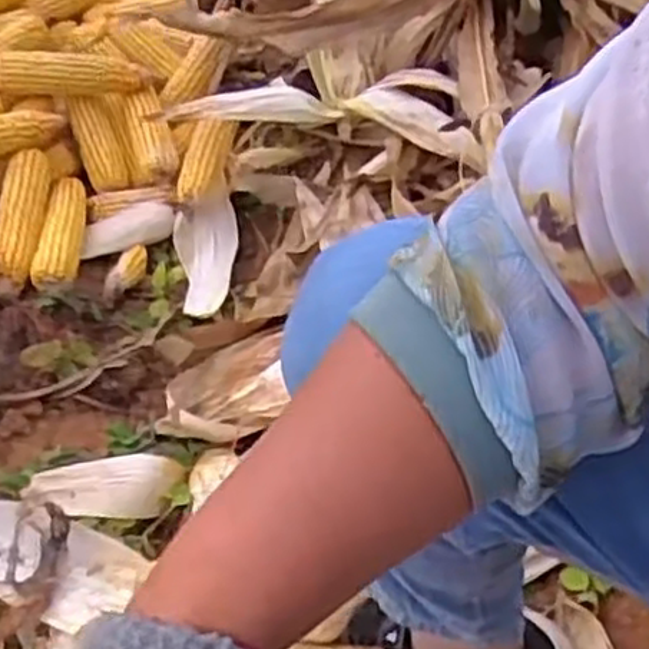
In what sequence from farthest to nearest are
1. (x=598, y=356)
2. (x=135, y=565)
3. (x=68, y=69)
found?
(x=68, y=69), (x=135, y=565), (x=598, y=356)

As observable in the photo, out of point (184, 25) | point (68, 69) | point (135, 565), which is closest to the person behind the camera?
point (135, 565)

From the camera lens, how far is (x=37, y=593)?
2.602 ft

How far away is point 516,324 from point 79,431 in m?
0.740

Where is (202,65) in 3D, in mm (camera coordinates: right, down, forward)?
(-163, -349, 1287)

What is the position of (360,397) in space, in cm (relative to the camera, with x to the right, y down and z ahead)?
(1.3, 2.6, 33.5)

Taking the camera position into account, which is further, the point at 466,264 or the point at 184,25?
the point at 184,25

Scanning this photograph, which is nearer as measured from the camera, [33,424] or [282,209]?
[33,424]

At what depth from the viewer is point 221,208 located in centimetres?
119.5

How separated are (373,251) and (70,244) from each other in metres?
0.789

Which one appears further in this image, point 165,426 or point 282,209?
point 282,209

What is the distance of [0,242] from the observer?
3.655 ft

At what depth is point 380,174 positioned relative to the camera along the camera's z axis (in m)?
1.095

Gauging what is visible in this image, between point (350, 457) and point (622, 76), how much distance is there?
152 millimetres

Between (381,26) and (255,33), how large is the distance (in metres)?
0.155

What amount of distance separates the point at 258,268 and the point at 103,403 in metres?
0.247

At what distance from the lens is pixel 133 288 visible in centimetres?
114.9

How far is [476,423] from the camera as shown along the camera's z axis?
0.334 metres

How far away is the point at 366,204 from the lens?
1.094 m

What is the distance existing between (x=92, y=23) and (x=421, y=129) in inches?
21.92

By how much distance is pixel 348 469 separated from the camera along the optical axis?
319mm

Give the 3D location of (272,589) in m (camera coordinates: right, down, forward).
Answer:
(-0.016, 0.084, 0.303)

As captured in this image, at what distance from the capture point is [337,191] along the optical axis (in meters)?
1.071
